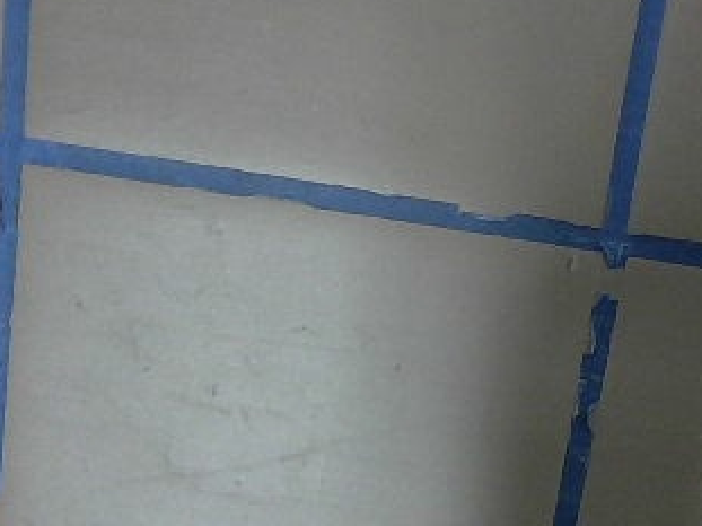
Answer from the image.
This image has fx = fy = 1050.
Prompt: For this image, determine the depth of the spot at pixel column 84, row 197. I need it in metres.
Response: From where the picture was taken, the spot at pixel column 84, row 197 is about 0.427 m away.

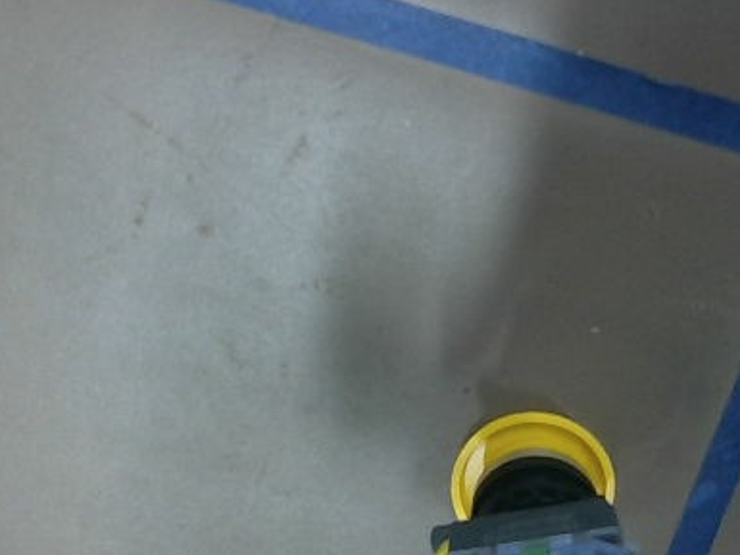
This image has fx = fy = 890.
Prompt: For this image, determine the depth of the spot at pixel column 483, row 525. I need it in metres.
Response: From where the picture was taken, the spot at pixel column 483, row 525 is about 0.167 m away.

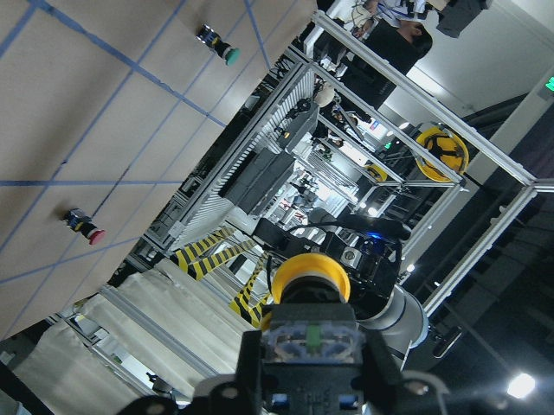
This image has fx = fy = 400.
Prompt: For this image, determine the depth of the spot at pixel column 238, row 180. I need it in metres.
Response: From where the picture was taken, the spot at pixel column 238, row 180 is about 2.128 m away.

